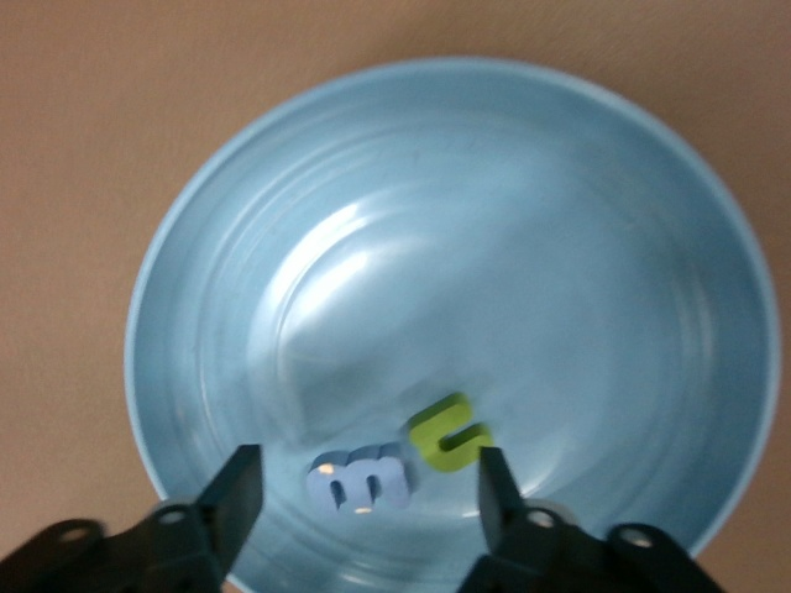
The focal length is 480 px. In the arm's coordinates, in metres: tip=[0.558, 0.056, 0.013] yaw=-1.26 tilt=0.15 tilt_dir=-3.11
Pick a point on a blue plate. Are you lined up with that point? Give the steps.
Blue plate: pixel (429, 229)
Where the gripper would land: (371, 471)
Error right in the picture: about 0.021 m
Error up in the picture: about 0.085 m
Picture right, in the arm's axes = (cos(yaw), sin(yaw)) = (cos(-1.26), sin(-1.26)) = (0.306, -0.952)
Picture up, in the arm's axes = (-sin(yaw), cos(yaw)) = (0.952, 0.306)
Move = error right * picture right + error up * picture up = 0.021 * (0.306, -0.952) + 0.085 * (0.952, 0.306) = (0.087, 0.006) m
Goal = tip + move = (0.558, 0.056) + (0.087, 0.006) = (0.645, 0.062) m
Distance to move = sqrt(0.087^2 + 0.006^2) = 0.087 m
Lined up (within 0.02 m)? 0.087 >= 0.02, so no
